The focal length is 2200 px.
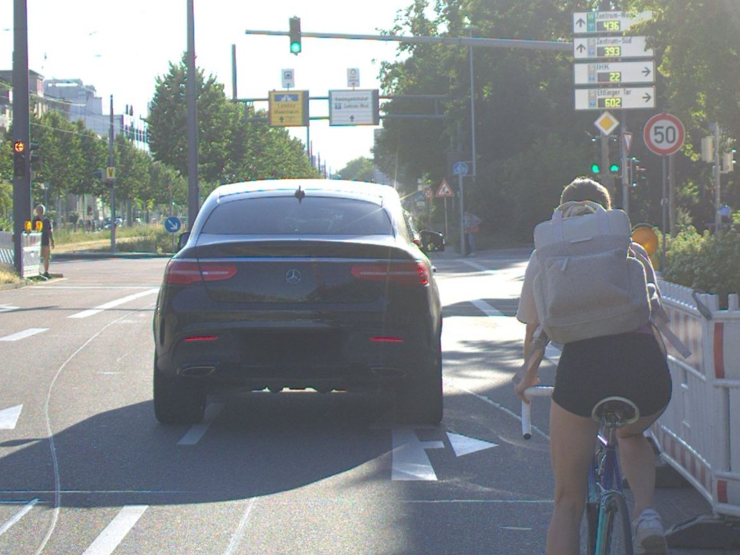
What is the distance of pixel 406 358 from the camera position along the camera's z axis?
47.1 ft

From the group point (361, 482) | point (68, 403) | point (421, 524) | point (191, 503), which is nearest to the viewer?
point (421, 524)

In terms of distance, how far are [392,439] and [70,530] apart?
4624mm

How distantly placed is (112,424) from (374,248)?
254 cm

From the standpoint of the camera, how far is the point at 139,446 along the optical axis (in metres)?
14.4

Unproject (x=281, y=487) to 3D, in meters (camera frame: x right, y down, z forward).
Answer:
(-0.49, 1.15, 12.17)

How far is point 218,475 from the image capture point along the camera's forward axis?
12.8 m

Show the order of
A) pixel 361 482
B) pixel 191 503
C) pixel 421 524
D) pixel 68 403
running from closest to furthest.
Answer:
pixel 421 524
pixel 191 503
pixel 361 482
pixel 68 403

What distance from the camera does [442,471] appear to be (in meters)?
12.9

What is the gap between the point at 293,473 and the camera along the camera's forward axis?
12.9 meters

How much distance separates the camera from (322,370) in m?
14.3

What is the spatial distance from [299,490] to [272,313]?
243 centimetres

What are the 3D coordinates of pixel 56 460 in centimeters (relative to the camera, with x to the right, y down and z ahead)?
(-191, 111, 1350)

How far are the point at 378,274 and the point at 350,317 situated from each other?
1.10 feet

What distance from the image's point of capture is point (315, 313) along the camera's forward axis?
46.9 ft

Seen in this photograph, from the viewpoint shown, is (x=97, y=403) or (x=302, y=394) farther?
(x=97, y=403)

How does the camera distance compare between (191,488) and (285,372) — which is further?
(285,372)

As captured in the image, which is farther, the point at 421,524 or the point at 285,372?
the point at 285,372

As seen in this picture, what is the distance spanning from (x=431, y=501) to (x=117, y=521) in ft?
5.80

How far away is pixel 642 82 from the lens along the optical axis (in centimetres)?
4862

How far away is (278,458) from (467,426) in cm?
245

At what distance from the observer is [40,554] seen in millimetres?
9826

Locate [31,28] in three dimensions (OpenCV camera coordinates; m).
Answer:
(-7.84, -5.73, 51.00)
